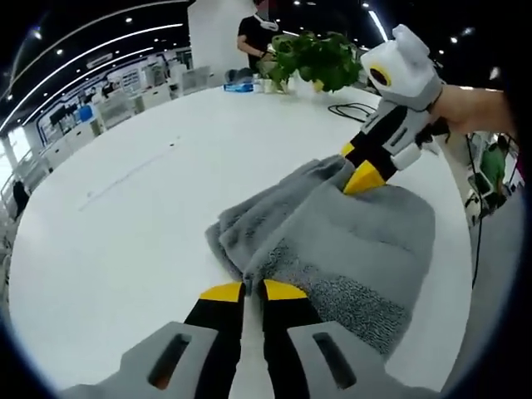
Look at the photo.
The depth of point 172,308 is 11 cm.
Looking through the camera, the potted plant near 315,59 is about 40 cm away.
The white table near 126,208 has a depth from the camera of 19 cm.
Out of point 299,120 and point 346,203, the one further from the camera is point 299,120.
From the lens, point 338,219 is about 15 cm away.
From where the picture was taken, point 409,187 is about 22 cm away.
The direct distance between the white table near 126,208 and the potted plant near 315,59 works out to 63 cm.
